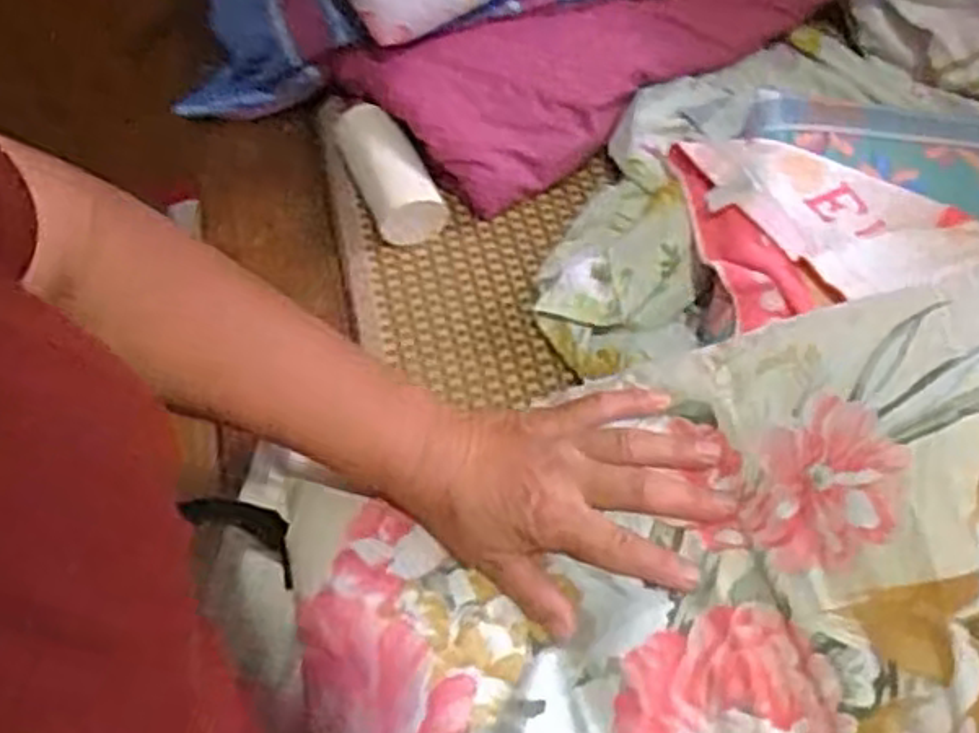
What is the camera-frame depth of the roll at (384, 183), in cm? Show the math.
Edges: (352, 104), (425, 243)
Real span across the line of sight ≈ 13.2 cm
Span in the image = √((425 - 352)² + (243 - 104)²) = 157 px
Focal length ≈ 980 px
Depth = focal length × real span / span in the image = 980 × 13.2 / 157 = 82.4 cm
